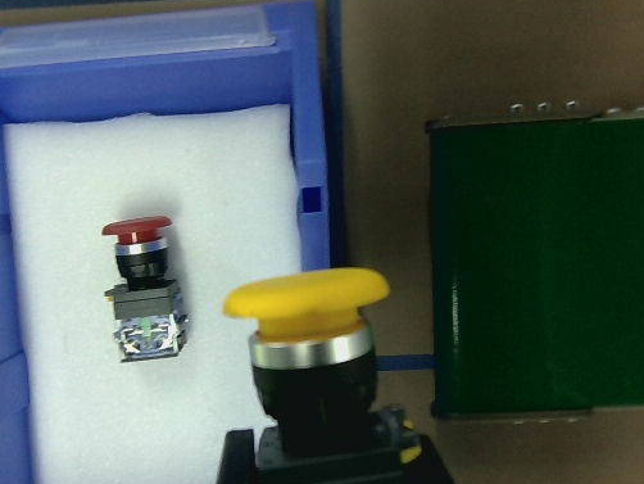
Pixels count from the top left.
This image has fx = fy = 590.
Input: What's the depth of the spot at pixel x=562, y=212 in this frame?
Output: 32.3 cm.
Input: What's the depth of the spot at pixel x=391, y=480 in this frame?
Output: 12.9 cm.
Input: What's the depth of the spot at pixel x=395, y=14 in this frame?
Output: 37.2 cm.
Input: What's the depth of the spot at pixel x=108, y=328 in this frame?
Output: 34.8 cm.
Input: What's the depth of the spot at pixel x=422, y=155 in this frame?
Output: 37.9 cm.
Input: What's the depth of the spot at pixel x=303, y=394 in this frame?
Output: 13.2 cm.
